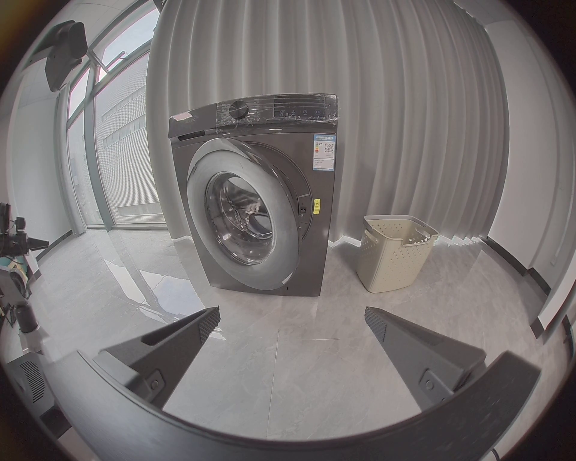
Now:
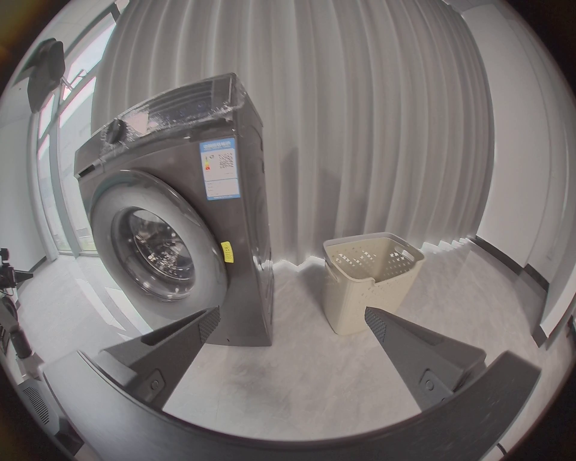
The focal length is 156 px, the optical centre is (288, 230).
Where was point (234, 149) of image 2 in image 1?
[334, 142]
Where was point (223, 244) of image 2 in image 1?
[315, 200]
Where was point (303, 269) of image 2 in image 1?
[337, 246]
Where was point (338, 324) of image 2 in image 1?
[371, 283]
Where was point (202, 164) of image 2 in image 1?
[314, 147]
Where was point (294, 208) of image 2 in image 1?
[336, 191]
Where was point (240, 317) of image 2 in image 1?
[306, 263]
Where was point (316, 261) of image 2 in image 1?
[347, 240]
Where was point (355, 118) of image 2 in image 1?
[389, 123]
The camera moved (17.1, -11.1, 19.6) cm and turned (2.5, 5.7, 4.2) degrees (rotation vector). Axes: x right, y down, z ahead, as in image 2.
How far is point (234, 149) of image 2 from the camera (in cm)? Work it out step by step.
In image 1: (334, 142)
Lens distortion: too large to triangulate
Estimated depth ≈ 24.5 cm
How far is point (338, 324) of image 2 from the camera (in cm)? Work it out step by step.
In image 1: (371, 283)
Lens distortion: too large to triangulate
Estimated depth ≈ 53.4 cm
